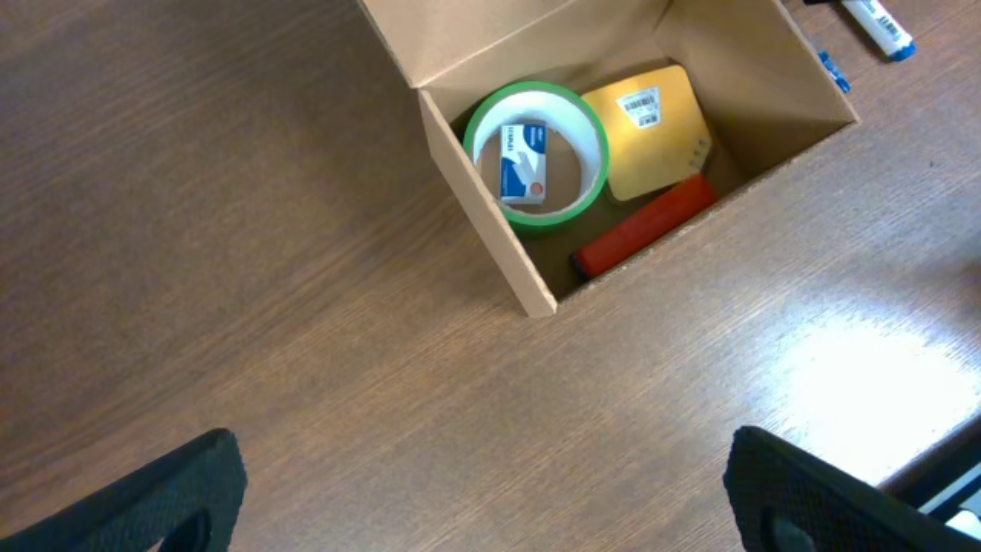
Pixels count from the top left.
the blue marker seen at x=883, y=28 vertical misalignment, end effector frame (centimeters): up 8
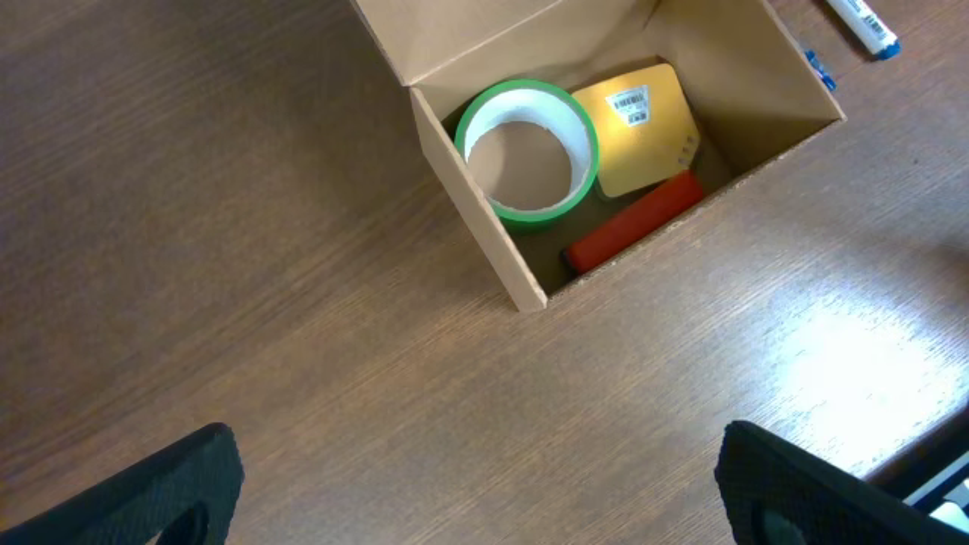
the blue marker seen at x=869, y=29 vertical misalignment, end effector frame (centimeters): up 8
